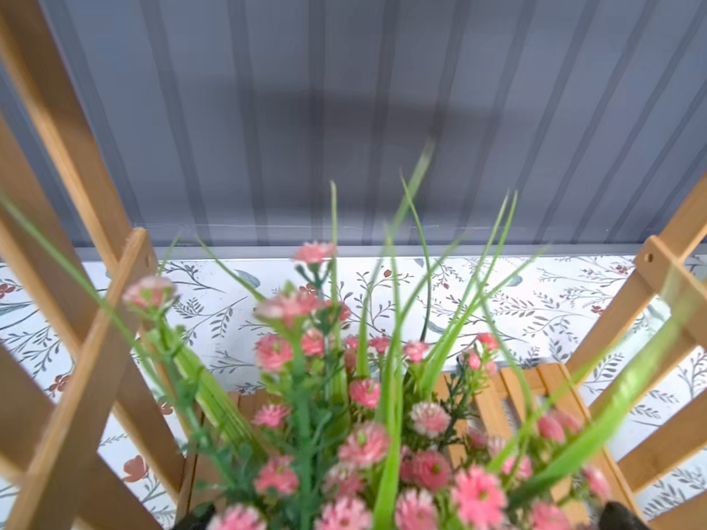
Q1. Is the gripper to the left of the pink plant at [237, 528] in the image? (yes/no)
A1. no

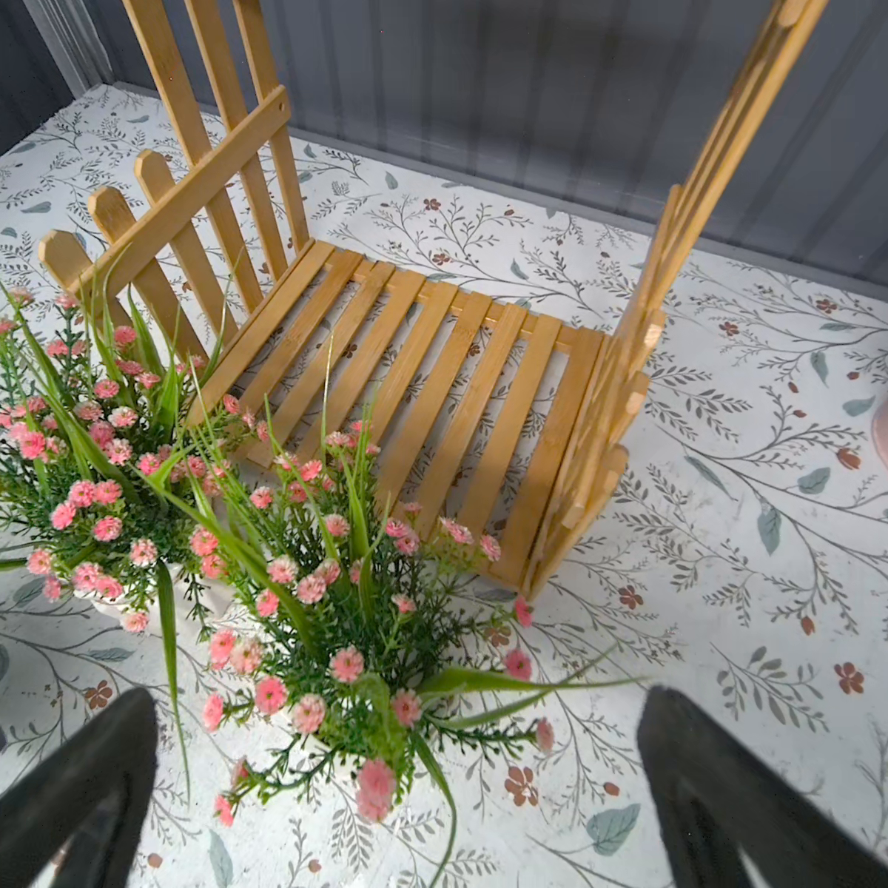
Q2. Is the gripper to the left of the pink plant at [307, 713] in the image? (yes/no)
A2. no

